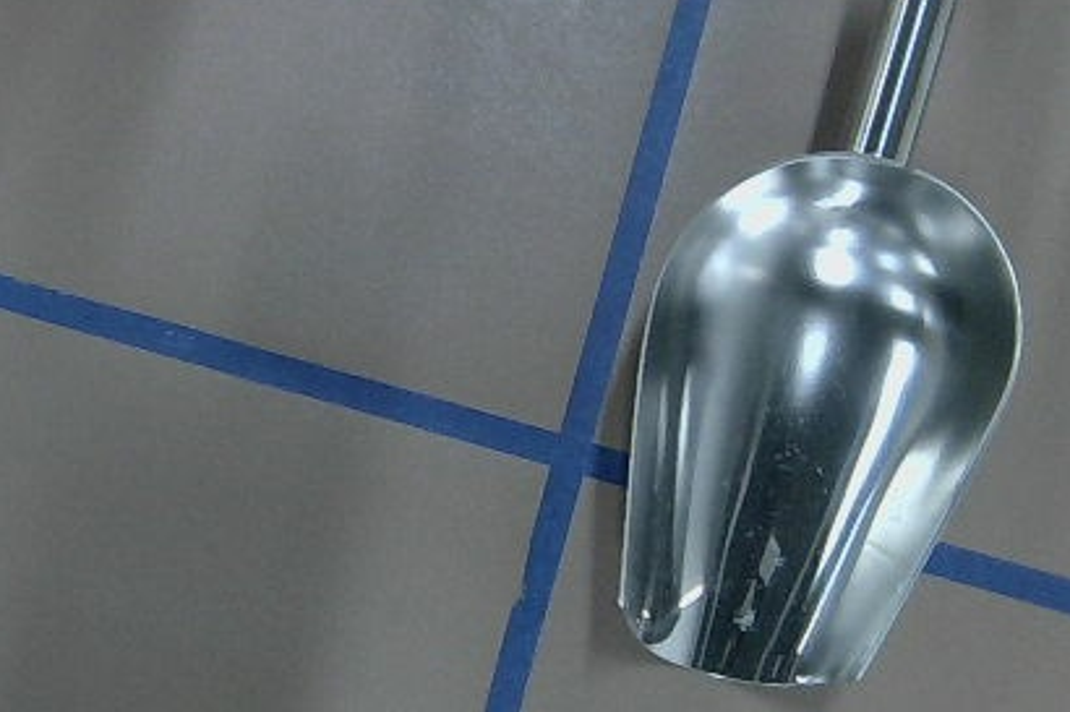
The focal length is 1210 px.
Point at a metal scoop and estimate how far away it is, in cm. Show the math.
Pixel: (831, 350)
Edge pixels: (725, 193), (1020, 340)
Apparent size = √((1020 − 725)² + (340 − 193)²) = 330 px
True size ≈ 8.4 cm
Depth = focal length × true size / apparent size = 1210 × 8.4 / 330 = 30.8 cm
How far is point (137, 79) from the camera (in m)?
0.364
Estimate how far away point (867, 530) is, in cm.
31.8
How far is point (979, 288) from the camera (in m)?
0.312
